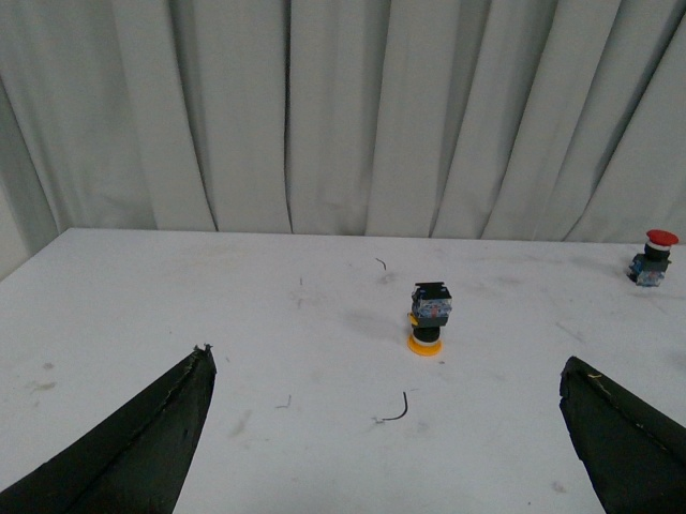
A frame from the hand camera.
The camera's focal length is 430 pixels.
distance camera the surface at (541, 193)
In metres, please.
Roughly 0.646 m.
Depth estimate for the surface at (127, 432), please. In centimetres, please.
Roughly 7.0 cm from the viewpoint.
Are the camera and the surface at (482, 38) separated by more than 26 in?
No
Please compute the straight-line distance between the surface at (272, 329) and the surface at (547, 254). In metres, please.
Straight line: 0.454 m.
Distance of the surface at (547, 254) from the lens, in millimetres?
Estimated at 680 mm.
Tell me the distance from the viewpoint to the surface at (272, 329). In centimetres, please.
Maybe 50.5 cm.
